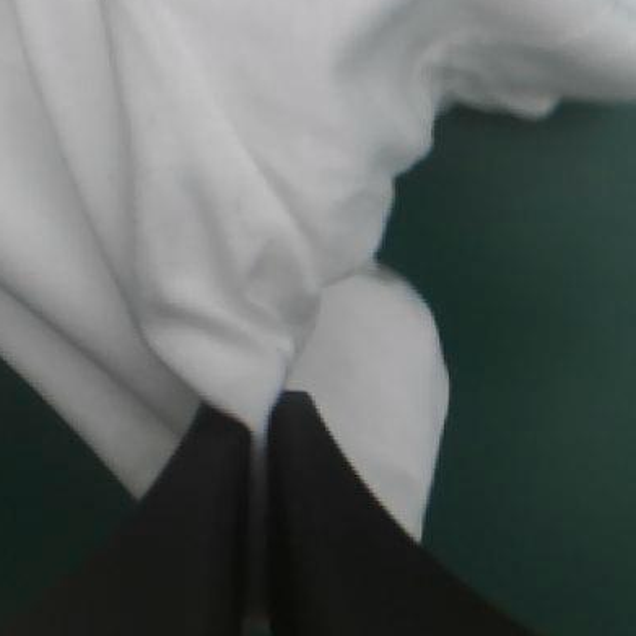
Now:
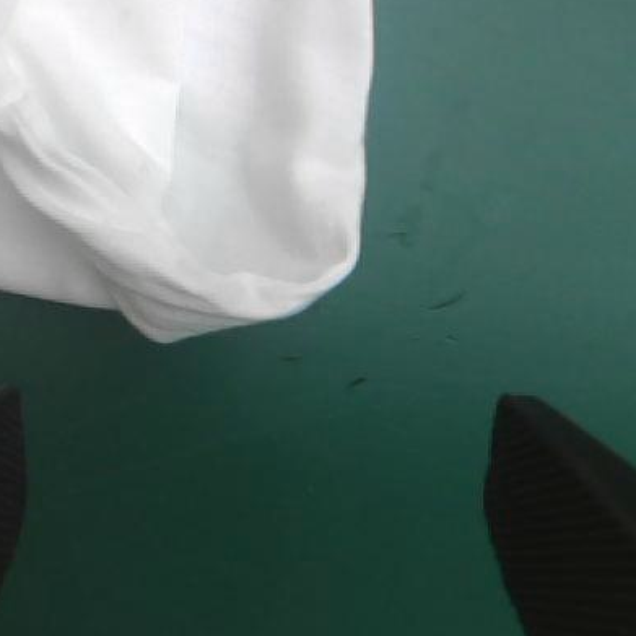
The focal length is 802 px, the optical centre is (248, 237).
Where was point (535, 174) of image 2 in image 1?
out of view
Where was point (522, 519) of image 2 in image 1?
on the gripper
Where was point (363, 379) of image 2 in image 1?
out of view
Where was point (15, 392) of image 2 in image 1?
on the gripper
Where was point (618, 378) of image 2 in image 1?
out of view
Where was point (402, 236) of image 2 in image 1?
out of view
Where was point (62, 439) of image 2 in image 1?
out of view
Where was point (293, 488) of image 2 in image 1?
out of view
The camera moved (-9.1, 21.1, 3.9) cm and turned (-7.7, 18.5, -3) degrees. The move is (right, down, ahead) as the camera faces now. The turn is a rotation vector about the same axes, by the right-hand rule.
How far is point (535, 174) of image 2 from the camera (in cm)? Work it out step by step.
Same point in image 1: out of view, so can't triangulate
Estimated depth ≈ 20.3 cm
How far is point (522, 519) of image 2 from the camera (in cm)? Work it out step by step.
Same point in image 1: it moves with the camera, so can't triangulate
Estimated depth ≈ 10.9 cm
